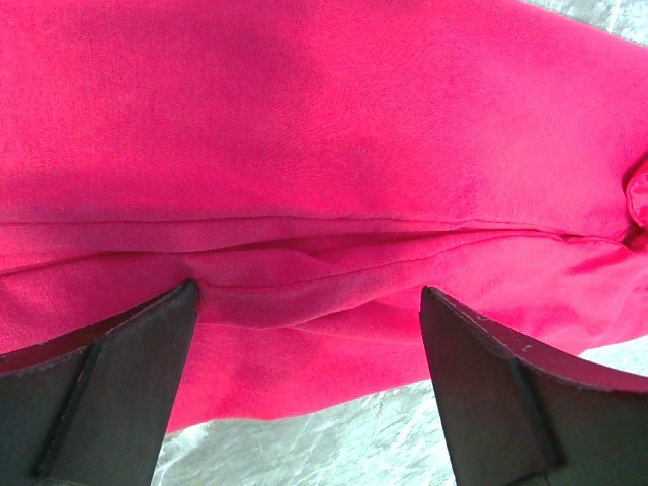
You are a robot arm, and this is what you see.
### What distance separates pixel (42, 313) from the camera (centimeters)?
12.9

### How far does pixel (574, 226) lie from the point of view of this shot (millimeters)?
231

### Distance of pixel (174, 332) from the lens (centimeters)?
12.8

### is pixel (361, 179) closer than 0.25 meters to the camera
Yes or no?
yes

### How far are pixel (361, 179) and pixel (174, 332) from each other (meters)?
0.091

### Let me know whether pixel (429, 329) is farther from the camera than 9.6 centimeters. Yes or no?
yes

